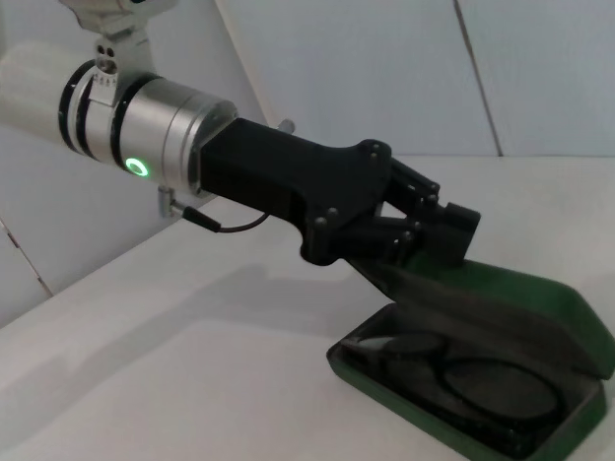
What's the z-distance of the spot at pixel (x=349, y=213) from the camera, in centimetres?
31.7

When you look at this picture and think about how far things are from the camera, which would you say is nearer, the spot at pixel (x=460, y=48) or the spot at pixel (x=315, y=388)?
spot at pixel (x=315, y=388)

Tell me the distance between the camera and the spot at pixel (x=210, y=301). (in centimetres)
62.6

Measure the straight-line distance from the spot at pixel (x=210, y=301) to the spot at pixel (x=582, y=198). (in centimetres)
37.4

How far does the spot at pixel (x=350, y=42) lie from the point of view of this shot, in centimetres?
72.4

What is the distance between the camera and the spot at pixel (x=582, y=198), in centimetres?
53.7

